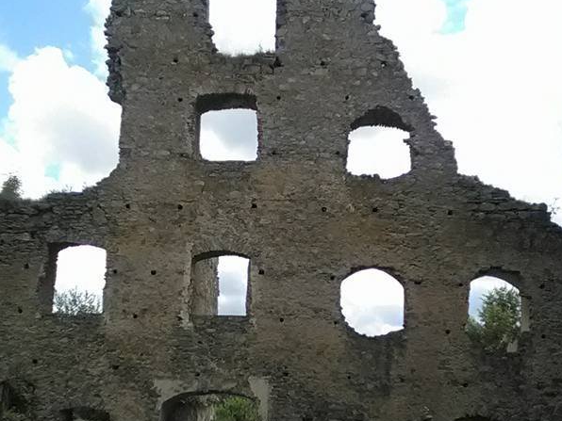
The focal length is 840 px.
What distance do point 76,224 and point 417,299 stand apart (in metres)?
5.43

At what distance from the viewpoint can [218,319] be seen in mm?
12613

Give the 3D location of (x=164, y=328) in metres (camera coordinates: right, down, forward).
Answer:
(-1.76, 1.78, 12.56)

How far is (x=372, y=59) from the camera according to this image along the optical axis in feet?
44.9

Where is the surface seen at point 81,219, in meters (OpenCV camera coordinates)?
(-3.17, 0.15, 13.24)

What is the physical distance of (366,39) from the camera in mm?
13810

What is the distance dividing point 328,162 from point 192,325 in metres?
3.30

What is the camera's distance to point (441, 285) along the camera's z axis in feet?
41.3

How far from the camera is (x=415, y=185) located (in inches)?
516

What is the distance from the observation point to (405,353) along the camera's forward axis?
40.4ft

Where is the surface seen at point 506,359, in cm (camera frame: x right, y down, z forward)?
(331, 218, 1228)

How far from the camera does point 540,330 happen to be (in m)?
12.3

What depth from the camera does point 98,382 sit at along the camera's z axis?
1238cm

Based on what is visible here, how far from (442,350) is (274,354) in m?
2.47

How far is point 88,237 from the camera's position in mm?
13122

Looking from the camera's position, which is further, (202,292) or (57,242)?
(202,292)

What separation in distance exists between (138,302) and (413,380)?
14.1 feet

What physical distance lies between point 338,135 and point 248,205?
1827mm

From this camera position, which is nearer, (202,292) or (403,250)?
(403,250)

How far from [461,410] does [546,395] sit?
4.07 ft
